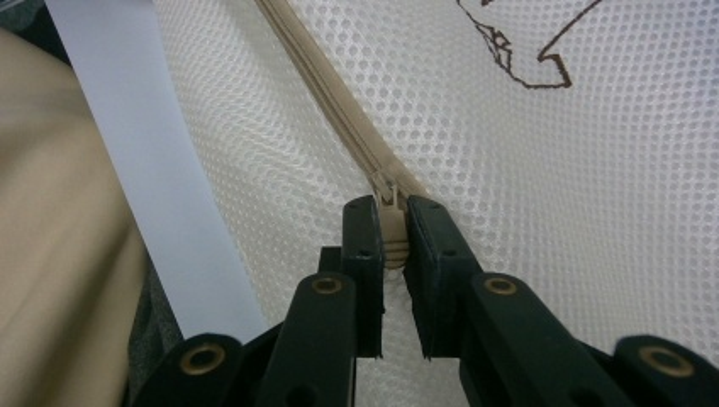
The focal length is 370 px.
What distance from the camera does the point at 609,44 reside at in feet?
0.497

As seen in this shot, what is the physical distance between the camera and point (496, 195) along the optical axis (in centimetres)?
11.7

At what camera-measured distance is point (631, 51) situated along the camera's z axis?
5.81 inches

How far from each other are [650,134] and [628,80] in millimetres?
24

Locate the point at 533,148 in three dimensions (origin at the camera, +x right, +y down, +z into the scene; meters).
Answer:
(0.071, -0.022, 0.149)

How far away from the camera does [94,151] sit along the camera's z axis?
0.200 metres

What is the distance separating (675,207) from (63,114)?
0.982ft

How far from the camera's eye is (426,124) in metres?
0.115

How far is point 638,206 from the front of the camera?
0.490 ft

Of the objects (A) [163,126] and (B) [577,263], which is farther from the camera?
(A) [163,126]

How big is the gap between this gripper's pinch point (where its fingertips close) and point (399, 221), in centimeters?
1.7

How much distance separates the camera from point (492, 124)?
0.439ft

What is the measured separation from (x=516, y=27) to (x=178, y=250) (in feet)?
0.596

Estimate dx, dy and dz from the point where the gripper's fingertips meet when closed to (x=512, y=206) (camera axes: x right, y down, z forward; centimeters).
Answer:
(4.1, -0.6, 0.8)

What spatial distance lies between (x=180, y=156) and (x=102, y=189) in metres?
0.050

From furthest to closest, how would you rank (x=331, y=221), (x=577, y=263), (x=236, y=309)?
(x=236, y=309) > (x=577, y=263) > (x=331, y=221)

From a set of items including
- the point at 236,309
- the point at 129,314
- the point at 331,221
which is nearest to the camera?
the point at 331,221

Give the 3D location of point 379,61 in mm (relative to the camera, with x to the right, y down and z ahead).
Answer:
(6, -44, 114)

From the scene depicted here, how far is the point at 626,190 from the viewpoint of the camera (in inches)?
5.97

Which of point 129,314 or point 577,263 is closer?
point 577,263

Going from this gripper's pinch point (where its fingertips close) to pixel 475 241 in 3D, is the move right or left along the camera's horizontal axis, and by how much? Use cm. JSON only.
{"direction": "right", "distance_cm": 2.6}

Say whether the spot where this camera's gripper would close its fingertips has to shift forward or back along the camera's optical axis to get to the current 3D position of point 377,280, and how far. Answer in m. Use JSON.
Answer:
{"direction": "back", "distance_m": 0.036}

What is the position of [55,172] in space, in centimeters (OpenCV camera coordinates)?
(-15.8, -1.6, 19.0)

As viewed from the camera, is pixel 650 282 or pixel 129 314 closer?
pixel 650 282

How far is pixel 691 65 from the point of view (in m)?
0.142

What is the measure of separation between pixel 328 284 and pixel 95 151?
195 millimetres

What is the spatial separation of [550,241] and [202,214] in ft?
0.482
